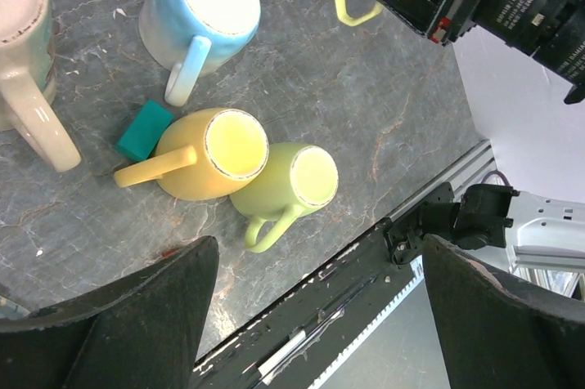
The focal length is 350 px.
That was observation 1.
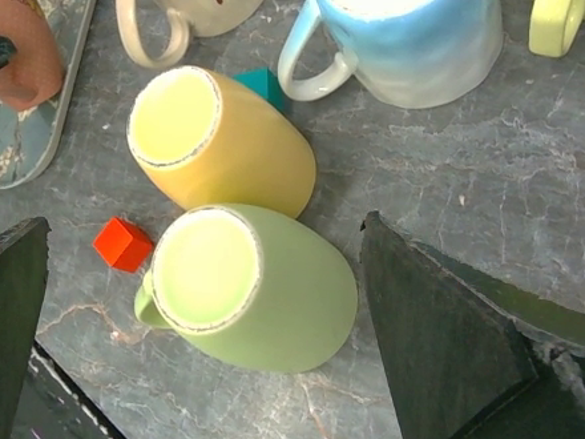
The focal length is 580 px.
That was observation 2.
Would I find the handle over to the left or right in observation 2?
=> right
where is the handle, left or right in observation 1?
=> left
